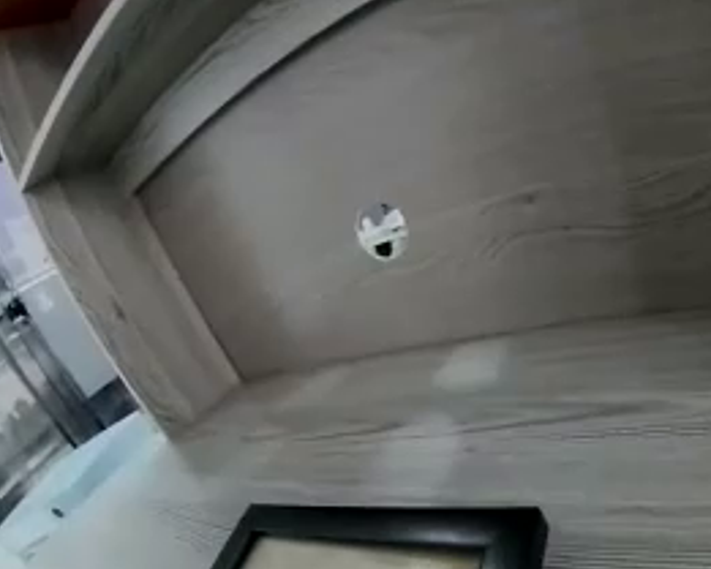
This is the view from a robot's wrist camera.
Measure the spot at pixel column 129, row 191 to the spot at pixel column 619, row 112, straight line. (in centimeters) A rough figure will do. It comes to 53 cm.
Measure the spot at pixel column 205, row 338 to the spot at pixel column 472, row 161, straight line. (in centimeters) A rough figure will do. It comes to 41 cm.
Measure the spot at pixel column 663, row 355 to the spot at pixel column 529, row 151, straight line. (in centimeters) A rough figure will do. It comes to 17 cm.
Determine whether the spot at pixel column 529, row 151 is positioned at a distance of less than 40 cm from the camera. yes
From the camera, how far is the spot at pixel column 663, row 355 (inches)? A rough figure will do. Roughly 8 in from the viewpoint.
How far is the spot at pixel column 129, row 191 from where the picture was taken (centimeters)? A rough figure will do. Its depth is about 54 cm.
